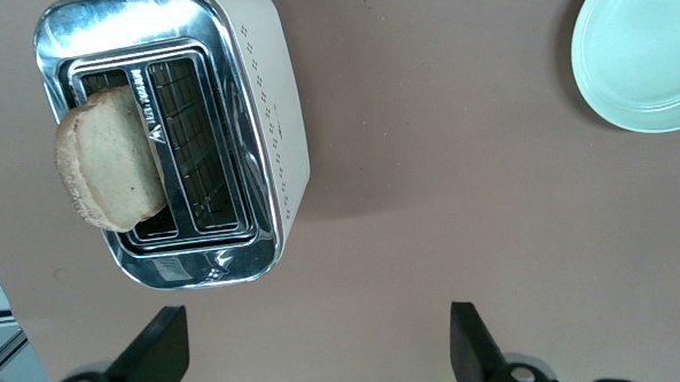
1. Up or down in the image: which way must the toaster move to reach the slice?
down
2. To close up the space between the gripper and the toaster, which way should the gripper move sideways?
left
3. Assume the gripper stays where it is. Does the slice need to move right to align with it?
yes
